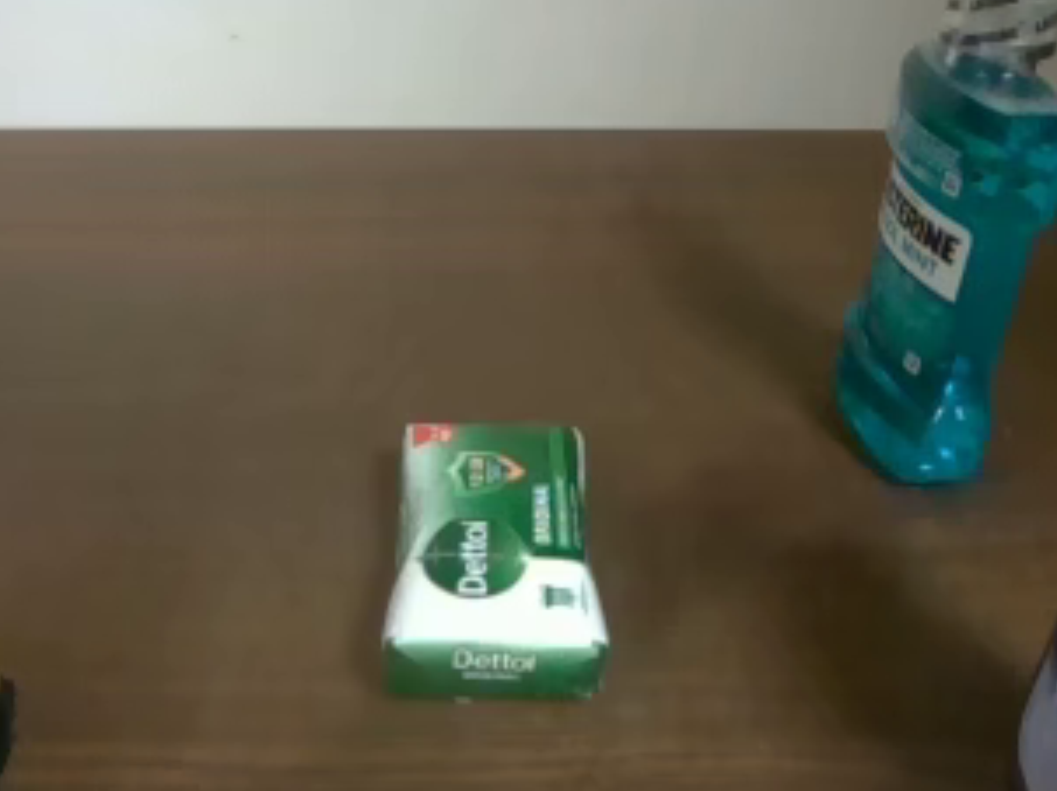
Prompt: How wide must the gripper open to fit around the green soap packet at column 491, row 631?
Response: 50mm.

Prompt: Please compute the straight-line distance between the green soap packet at column 491, row 631 and the teal mouthwash bottle at column 981, row 131.
Response: 196mm.

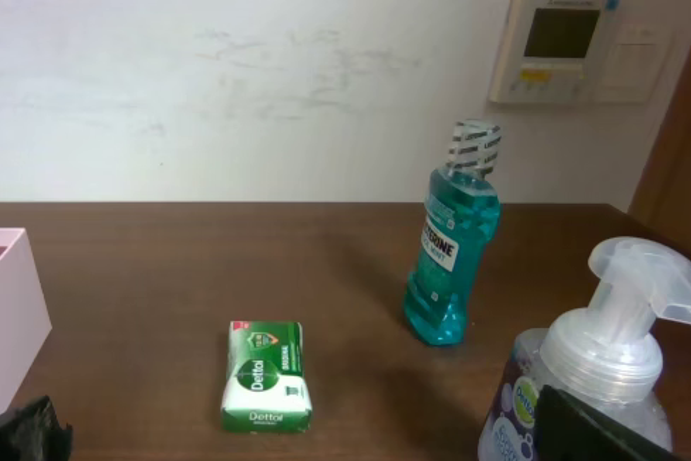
Prompt: Please compute the straight-line distance between the wall thermostat at column 557, row 37 and the green soap packet at column 264, row 395.
Response: 558mm.

